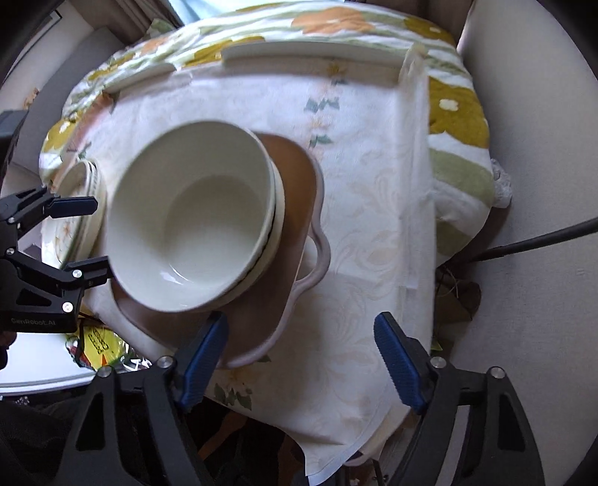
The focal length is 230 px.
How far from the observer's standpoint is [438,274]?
0.508m

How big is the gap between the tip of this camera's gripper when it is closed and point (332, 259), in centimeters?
5.7

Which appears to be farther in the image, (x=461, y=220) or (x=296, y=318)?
(x=461, y=220)

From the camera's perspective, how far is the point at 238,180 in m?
0.136

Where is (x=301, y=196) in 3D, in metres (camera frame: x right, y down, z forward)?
(0.001, -0.030, 0.118)

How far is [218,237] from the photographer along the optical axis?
0.447 ft

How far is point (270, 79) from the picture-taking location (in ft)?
0.710

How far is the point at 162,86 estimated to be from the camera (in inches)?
9.82

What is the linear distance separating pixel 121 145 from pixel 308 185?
0.328 meters

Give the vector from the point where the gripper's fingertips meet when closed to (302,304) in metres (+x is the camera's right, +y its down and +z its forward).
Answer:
(0.001, 0.000, 0.036)

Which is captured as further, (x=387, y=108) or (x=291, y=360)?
(x=387, y=108)

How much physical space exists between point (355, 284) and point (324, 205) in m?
0.066

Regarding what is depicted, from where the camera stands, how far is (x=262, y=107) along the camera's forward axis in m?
0.210

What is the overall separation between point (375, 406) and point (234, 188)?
0.607ft

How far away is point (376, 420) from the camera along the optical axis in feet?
0.432

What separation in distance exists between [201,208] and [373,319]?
14.2 cm

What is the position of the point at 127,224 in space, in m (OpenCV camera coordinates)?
(-0.108, -0.019, 0.112)

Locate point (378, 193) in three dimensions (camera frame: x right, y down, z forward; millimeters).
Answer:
(64, -49, 174)

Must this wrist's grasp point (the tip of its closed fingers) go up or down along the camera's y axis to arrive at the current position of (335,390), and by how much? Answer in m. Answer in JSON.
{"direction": "down", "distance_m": 0.065}

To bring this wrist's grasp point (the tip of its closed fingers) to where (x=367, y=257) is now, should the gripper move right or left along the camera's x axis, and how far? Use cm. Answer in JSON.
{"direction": "right", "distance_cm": 4.9}

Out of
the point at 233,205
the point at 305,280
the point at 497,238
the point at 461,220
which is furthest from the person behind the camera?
the point at 497,238

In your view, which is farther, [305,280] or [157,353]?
[157,353]

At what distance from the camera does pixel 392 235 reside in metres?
0.166

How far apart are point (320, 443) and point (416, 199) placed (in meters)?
0.202

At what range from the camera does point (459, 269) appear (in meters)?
0.546

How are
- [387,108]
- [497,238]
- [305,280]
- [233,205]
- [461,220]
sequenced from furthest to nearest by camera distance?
[497,238]
[461,220]
[387,108]
[233,205]
[305,280]

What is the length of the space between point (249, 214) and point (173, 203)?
0.193 feet
